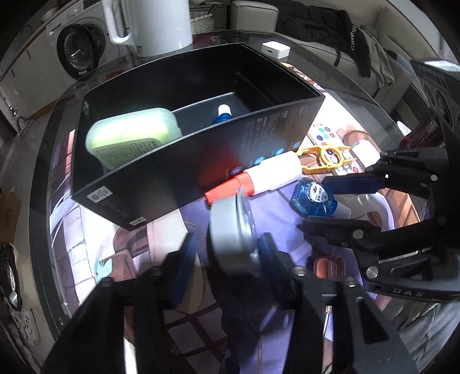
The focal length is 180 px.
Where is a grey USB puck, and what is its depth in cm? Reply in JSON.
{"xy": [233, 230], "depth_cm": 10.5}
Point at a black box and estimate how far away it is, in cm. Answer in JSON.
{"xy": [184, 160], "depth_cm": 9.3}
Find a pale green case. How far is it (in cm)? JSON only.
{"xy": [132, 138], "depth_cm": 7.1}
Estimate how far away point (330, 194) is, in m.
0.133
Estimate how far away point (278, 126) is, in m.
0.110
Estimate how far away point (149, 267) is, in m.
0.119
